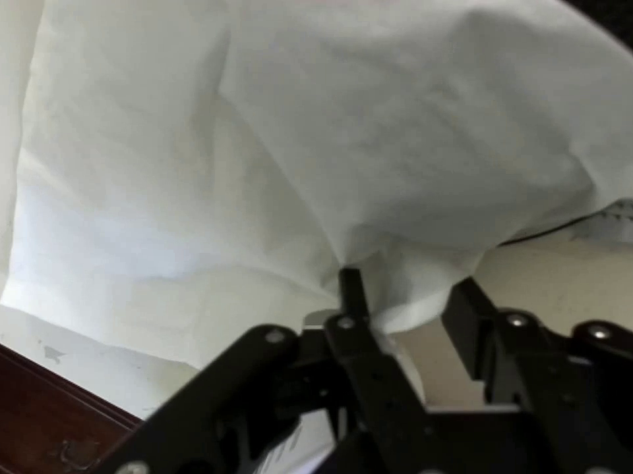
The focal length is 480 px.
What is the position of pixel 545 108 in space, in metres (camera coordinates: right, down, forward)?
(0.062, -0.035, 0.131)

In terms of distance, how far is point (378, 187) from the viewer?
0.501 ft

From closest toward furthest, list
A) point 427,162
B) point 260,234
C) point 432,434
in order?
point 432,434
point 427,162
point 260,234

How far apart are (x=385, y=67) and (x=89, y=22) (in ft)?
0.345

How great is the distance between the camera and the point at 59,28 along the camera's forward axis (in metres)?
0.172

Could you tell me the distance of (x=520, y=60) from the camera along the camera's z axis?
0.418 feet

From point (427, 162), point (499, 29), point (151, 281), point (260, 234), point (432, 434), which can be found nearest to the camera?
point (432, 434)

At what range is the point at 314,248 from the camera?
0.173 meters

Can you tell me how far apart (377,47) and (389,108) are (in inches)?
0.71

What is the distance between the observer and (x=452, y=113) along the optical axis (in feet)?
0.455

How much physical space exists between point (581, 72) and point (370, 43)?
0.056m

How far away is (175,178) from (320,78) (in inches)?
2.67

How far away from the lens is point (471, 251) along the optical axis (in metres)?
0.158

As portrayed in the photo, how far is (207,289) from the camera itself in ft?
0.661

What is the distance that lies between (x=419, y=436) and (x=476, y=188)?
88mm

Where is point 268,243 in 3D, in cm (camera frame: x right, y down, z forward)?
(-1.8, 0.3, 17.8)

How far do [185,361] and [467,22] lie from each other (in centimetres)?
17.6

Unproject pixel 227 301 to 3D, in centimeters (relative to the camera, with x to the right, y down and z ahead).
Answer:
(-3.7, 2.7, 20.1)

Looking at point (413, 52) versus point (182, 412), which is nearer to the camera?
point (182, 412)

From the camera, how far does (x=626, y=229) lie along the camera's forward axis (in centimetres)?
15.2

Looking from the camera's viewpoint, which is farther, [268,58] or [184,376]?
[184,376]

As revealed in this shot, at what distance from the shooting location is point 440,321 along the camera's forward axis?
18.0 cm

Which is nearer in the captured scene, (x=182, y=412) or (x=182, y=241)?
(x=182, y=412)
